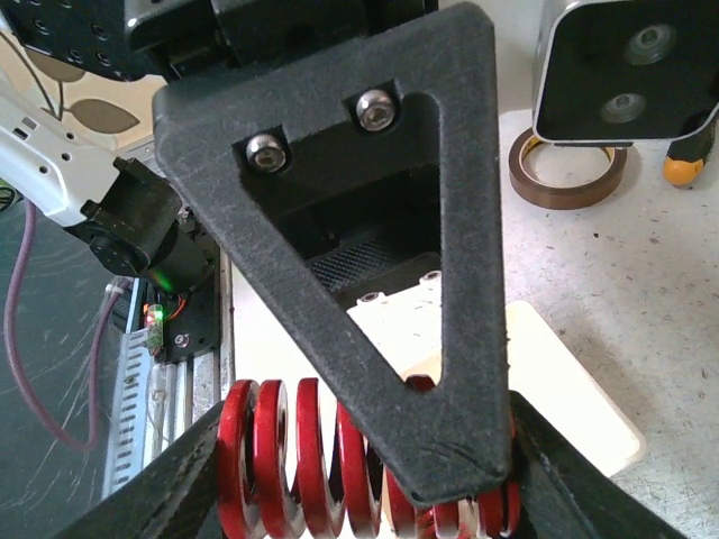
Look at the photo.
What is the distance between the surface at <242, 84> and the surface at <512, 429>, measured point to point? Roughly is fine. Just about 79 millimeters.
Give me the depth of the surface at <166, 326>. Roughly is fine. It's about 451 millimeters away.
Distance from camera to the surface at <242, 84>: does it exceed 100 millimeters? no
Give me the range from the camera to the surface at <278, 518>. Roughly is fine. Approximately 79 millimeters.
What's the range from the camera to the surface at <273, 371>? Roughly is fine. About 399 millimeters from the camera.
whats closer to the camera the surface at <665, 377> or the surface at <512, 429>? Closer: the surface at <512, 429>
